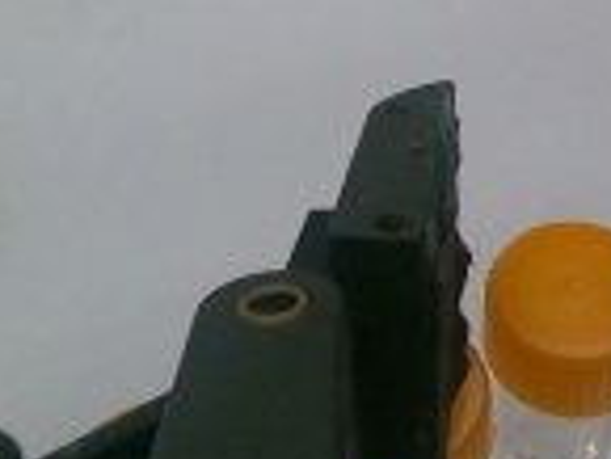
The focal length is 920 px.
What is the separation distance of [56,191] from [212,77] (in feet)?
0.212

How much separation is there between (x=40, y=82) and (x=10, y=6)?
1.98 inches

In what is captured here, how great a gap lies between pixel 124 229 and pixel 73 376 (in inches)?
1.92

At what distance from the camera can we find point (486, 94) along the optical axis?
0.992ft

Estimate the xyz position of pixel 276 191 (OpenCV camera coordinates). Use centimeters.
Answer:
(-0.8, -1.2, 28.4)

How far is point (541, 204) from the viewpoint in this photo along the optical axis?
10.55 inches

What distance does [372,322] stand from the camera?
0.078 meters

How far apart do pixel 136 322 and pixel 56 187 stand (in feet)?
0.198

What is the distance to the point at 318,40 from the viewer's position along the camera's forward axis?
1.083 ft

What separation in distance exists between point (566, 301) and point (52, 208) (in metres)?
0.226

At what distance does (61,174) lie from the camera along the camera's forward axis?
298 millimetres

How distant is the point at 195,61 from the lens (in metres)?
0.329

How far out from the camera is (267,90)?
0.314 meters

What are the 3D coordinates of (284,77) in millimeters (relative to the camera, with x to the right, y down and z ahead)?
(-6, -52, 318)

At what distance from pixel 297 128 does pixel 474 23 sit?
0.267 ft

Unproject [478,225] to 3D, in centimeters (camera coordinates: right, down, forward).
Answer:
(5.1, -0.1, 26.6)

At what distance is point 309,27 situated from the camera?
336 millimetres

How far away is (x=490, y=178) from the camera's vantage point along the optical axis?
0.277 metres
